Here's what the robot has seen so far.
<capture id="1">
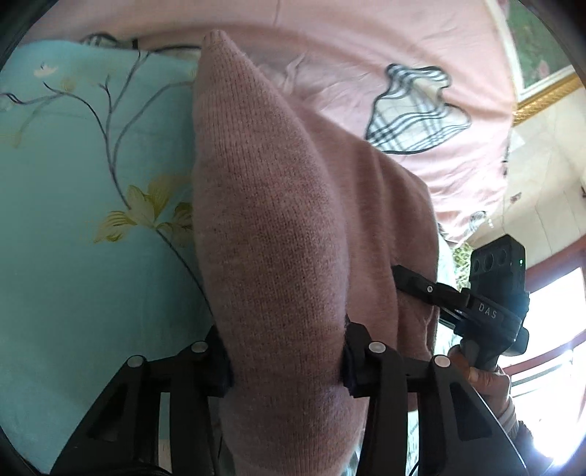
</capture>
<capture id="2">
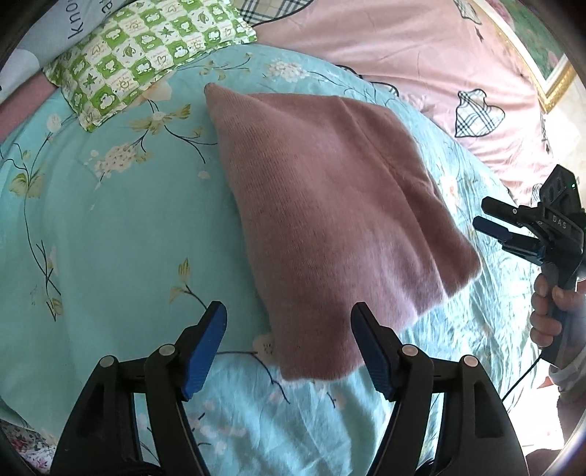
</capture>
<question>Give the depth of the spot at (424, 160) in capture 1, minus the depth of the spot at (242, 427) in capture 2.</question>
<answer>16.9 cm.</answer>
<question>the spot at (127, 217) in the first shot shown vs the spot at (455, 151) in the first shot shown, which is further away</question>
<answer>The spot at (455, 151) in the first shot shown.</answer>
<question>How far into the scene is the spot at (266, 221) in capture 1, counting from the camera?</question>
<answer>7.5 cm.</answer>
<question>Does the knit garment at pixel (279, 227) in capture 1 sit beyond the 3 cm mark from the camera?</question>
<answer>Yes.</answer>
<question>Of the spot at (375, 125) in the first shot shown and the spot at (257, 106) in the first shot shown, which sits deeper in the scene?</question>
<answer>The spot at (375, 125) in the first shot shown.</answer>
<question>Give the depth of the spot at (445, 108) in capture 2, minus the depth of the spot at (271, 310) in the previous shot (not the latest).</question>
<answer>31.2 cm.</answer>
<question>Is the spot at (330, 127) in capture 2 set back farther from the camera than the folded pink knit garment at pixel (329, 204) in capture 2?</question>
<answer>Yes.</answer>
